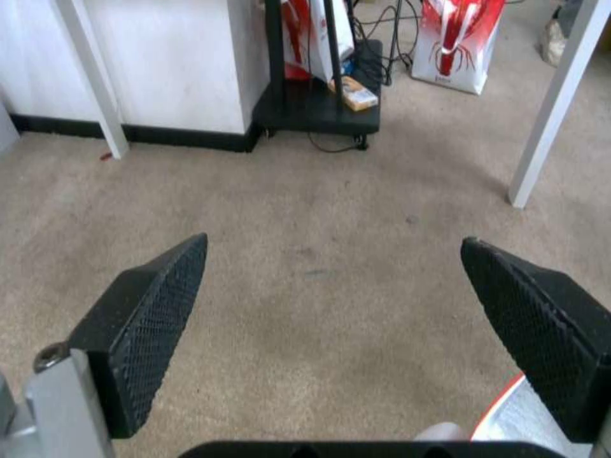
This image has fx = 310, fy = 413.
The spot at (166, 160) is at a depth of 0.987 m.
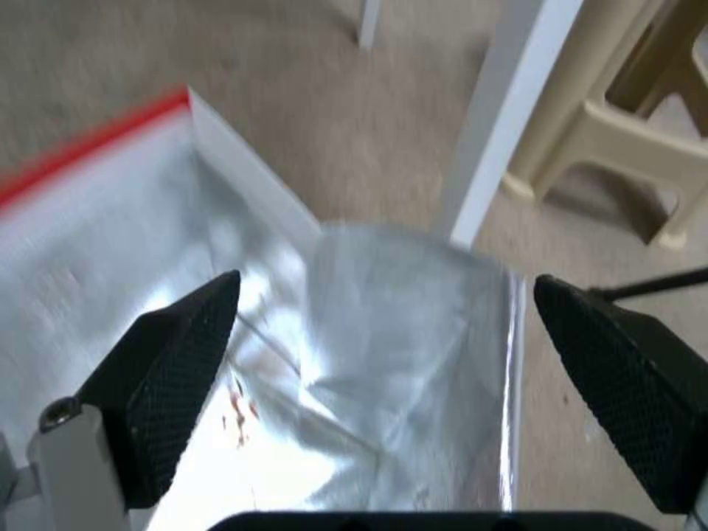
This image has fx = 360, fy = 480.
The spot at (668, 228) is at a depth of 0.604 m.
